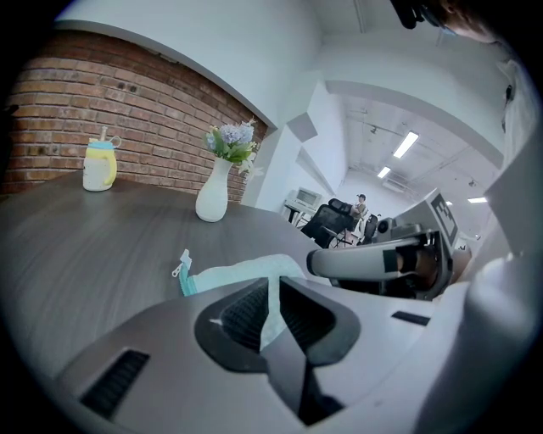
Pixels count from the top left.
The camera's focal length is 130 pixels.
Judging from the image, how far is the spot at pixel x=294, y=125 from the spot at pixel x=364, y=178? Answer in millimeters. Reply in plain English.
Roughly 4925mm in a straight line.

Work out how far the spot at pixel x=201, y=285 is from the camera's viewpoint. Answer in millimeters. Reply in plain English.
Estimated at 168mm.

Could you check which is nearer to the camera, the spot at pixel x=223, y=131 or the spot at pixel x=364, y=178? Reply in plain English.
The spot at pixel x=223, y=131 is closer to the camera.

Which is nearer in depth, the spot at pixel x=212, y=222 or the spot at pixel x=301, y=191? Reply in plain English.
Going with the spot at pixel x=212, y=222.

